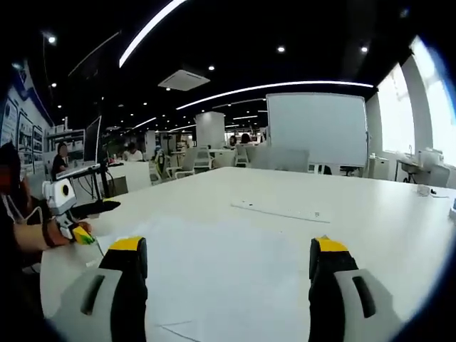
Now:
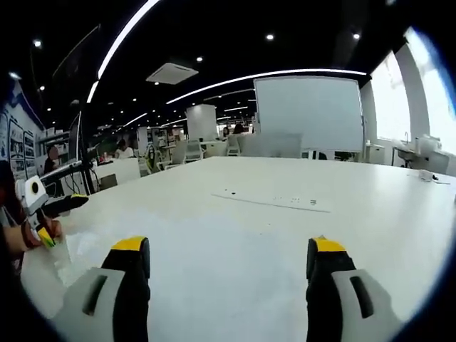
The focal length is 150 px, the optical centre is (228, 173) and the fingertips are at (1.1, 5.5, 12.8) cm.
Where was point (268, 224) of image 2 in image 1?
[276, 232]
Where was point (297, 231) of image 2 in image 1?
[301, 239]
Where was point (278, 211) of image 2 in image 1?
[285, 221]
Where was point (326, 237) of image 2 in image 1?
[329, 237]
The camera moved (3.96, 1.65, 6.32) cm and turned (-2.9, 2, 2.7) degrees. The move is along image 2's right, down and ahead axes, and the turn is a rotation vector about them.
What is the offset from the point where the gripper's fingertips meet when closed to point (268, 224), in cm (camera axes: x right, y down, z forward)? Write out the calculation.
Same point in image 1: (276, 232)
Lens distortion: small
With the camera's turn undone = (276, 232) rotated by (2.9, -2, -2.7) degrees = (272, 221)
Disparity in x = 272 - 268 = 4 px, too small to triangulate
Estimated depth ≈ 24.3 cm
Right of the camera ≈ 6.9 cm
Down from the camera ≈ 8.8 cm
From the fingertips = (right, down, depth) - fingertips = (6.9, 8.8, 24.3) - (1.1, 5.5, 12.8) = (5.8, 3.3, 11.5) cm
If I closed now, would that point be between the fingertips? no
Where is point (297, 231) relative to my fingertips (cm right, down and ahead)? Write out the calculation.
Same point in image 1: (301, 239)
Lens distortion: too large to triangulate
Estimated depth ≈ 20.9 cm
Right of the camera ≈ 11.0 cm
Down from the camera ≈ 9.3 cm
From the fingertips = (right, down, depth) - fingertips = (11.0, 9.3, 20.9) - (1.1, 5.5, 12.8) = (9.9, 3.8, 8.1) cm
If I closed now, would that point be between the fingertips? no
